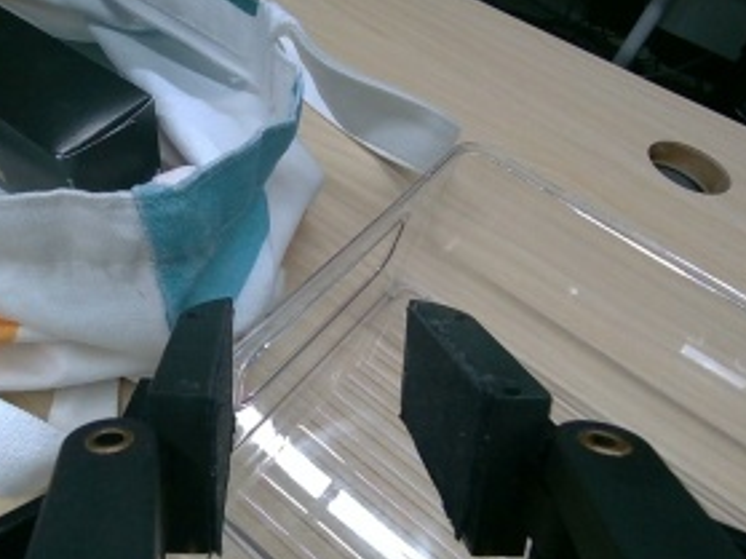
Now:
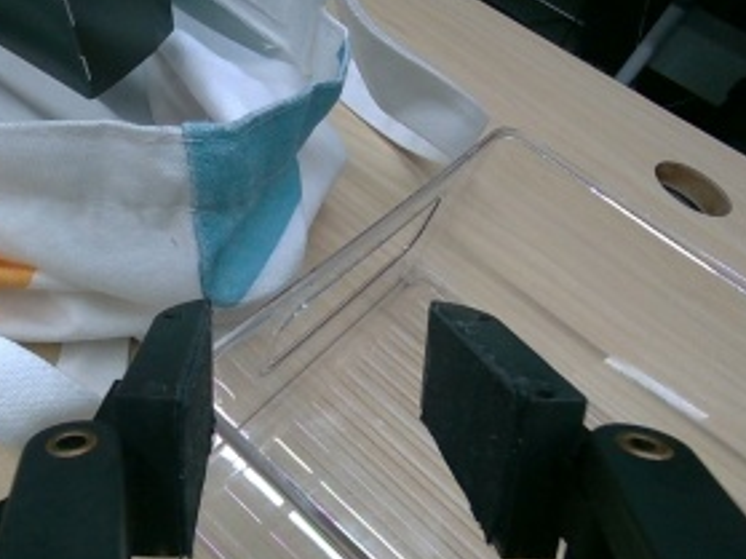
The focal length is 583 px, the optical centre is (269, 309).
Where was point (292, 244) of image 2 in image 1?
[261, 280]
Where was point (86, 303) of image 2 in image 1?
[71, 350]
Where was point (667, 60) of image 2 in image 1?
[677, 18]
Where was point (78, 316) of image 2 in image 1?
[65, 363]
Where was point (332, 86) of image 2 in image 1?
[286, 127]
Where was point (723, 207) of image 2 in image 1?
[723, 183]
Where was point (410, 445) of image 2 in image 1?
[394, 457]
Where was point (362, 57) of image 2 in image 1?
[322, 86]
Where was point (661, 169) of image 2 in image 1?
[656, 150]
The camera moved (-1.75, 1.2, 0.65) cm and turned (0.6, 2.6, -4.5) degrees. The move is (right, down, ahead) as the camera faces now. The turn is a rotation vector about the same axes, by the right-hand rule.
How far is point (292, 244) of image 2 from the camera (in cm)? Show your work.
Match in image 1: (261, 280)
Lens distortion: small
With the camera's turn undone = (261, 280) rotated by (-0.6, -2.6, 4.5) degrees = (237, 284)
Disparity in x = 237 - 292 = -55 px
Pixels from centre = 237 - 269 = -32 px
Depth = (focal length · move right - pixels from centre · move ahead) / disparity = (583 · (-1.75) - (-32) · 0.65) / (-55) = (-1020.25 - (-20.8)) / (-55) = -999.45 / (-55) = 18.2 cm
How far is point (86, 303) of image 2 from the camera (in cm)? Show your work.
Match in image 1: (71, 350)
Lens distortion: small
With the camera's turn undone = (71, 350) rotated by (-0.6, -2.6, 4.5) degrees = (38, 340)
Disparity in x = 38 - 86 = -48 px
Pixels from centre = 38 - 269 = -231 px
Depth = (focal length · move right - pixels from centre · move ahead) / disparity = (583 · (-1.75) - (-231) · 0.65) / (-48) = (-1020.25 - (-150.15)) / (-48) = -870.1 / (-48) = 18.1 cm
